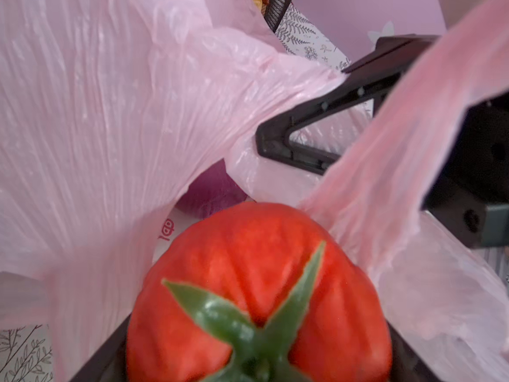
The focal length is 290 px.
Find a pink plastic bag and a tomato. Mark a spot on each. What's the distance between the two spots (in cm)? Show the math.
Pink plastic bag: pixel (63, 68), depth ≈ 8.4 cm
Tomato: pixel (335, 343), depth ≈ 6.6 cm
Gap in the image plane ≈ 9.7 cm
Depth gap = 8.4 - 6.6 = 1.8 cm
Straight-line distance = √(gap in the image plane² + depth gap²) = √(9.7² + 1.8²) = 9.9 cm
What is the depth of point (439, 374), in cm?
11.4
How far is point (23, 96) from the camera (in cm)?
8.3
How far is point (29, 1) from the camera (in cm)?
7.9
